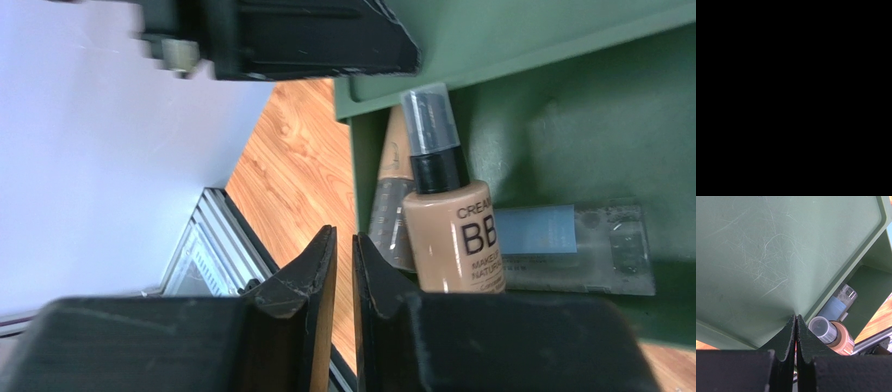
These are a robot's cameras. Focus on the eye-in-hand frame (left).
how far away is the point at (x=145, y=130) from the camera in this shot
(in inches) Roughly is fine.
About 20 inches.
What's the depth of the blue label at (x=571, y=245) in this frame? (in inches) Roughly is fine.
I'd estimate 6 inches.
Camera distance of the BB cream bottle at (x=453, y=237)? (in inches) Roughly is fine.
The BB cream bottle at (x=453, y=237) sits about 5 inches away.
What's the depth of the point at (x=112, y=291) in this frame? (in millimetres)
Roughly 690 millimetres from the viewpoint.
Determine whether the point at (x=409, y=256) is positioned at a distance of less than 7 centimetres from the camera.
No.
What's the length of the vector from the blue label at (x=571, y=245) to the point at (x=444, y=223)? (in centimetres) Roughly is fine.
Close to 6 centimetres.
